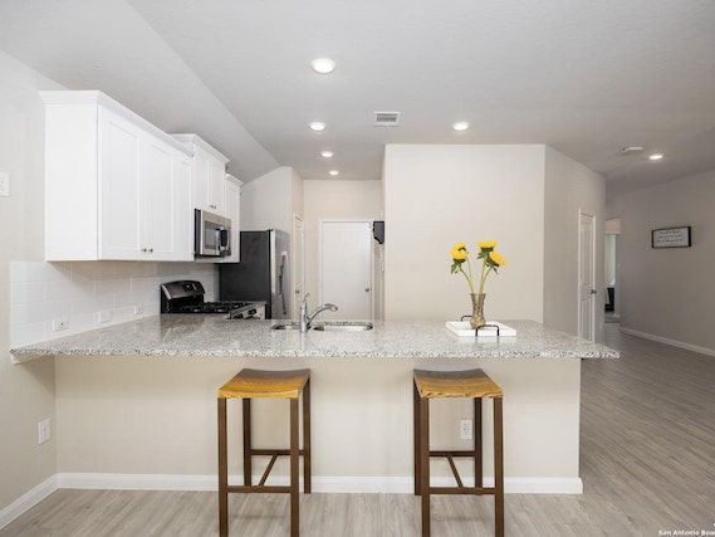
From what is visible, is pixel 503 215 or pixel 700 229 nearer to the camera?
pixel 503 215

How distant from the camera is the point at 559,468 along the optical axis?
89.5 inches

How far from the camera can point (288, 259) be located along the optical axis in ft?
16.1

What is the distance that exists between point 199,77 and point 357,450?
2.50 meters

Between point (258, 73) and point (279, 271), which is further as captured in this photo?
point (279, 271)

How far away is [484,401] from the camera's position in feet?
7.56

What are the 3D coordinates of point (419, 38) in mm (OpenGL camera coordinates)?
(331, 1234, -2162)

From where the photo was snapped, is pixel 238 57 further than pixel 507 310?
No

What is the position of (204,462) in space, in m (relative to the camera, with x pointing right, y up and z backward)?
(-0.88, -1.11, -2.34)

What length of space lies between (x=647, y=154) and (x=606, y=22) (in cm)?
318

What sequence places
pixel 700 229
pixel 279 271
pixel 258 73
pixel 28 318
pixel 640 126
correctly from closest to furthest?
pixel 28 318, pixel 258 73, pixel 640 126, pixel 279 271, pixel 700 229

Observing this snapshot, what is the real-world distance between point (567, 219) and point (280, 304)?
3399 millimetres

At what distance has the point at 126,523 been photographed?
2.04 meters

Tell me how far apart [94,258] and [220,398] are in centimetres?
104

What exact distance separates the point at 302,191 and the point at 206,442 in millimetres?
4064

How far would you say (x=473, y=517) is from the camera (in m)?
2.06

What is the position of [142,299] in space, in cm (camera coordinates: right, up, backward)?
(-166, -24, -316)

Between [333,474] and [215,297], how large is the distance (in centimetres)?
282

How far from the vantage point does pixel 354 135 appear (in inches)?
148

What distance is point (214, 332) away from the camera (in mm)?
2306

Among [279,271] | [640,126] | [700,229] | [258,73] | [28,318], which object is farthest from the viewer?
[700,229]

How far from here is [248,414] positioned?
2245 mm

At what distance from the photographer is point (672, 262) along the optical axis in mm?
6030
